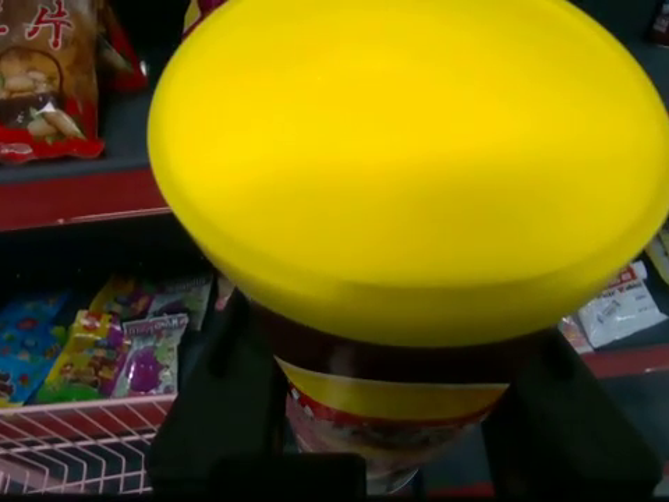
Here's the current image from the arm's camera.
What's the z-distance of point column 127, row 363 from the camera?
Around 0.72 m.

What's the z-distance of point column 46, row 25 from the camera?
Around 0.43 m.

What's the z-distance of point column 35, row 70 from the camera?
Around 0.42 m.

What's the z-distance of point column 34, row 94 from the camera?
Around 0.41 m.

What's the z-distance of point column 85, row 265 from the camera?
Around 0.90 m.

